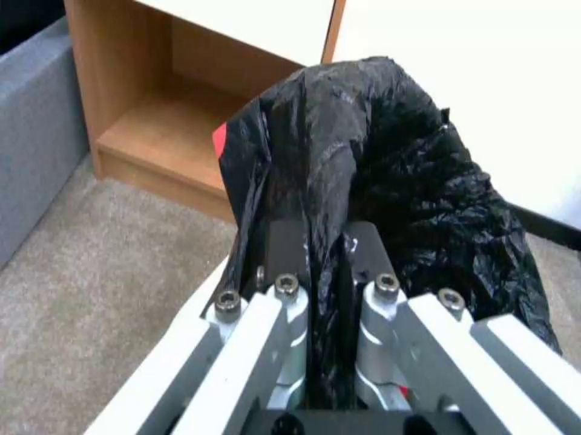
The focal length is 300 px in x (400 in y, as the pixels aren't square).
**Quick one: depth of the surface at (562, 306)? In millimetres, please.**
705 millimetres.

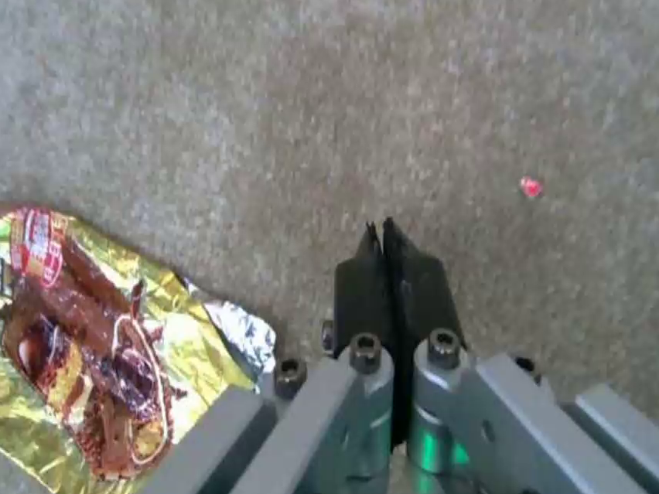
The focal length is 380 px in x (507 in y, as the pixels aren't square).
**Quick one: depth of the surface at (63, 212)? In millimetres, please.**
174 millimetres.

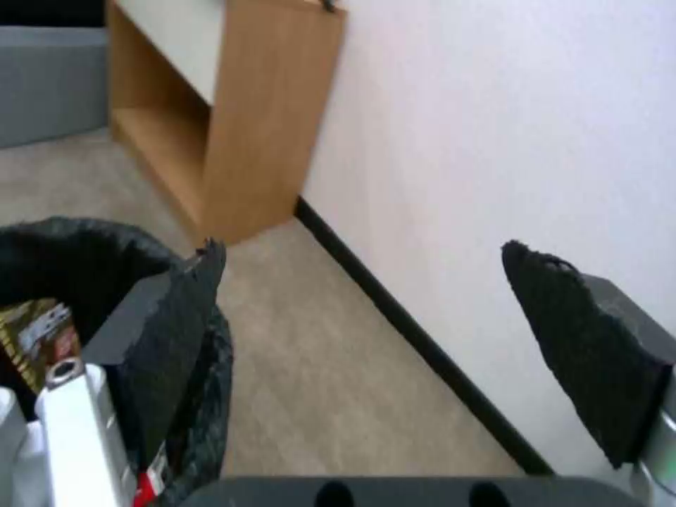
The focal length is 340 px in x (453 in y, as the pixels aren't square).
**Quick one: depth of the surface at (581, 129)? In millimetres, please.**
556 millimetres.

